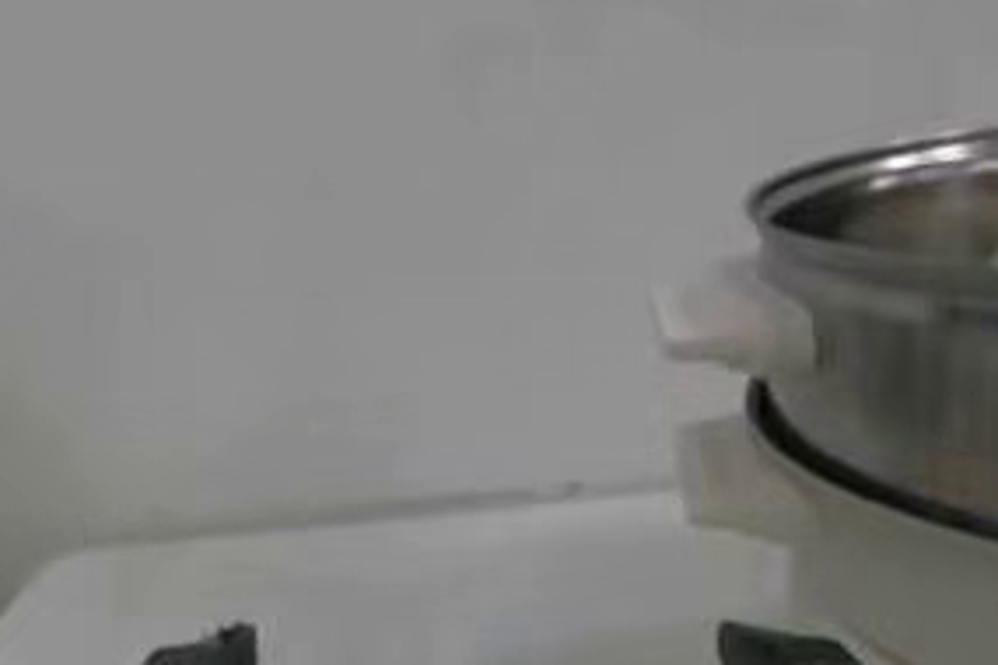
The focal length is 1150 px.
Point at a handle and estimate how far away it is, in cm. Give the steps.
Location: (726, 320)
Endpoints: (656, 316), (810, 316)
Apparent size = 810 - 656 = 154 px
Real size ≈ 4.8 cm
Depth = focal length · real size / apparent size = 1150 · 4.8 / 154 = 35.8 cm
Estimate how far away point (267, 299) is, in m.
0.702
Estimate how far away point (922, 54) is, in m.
0.639
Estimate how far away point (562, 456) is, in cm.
71.9
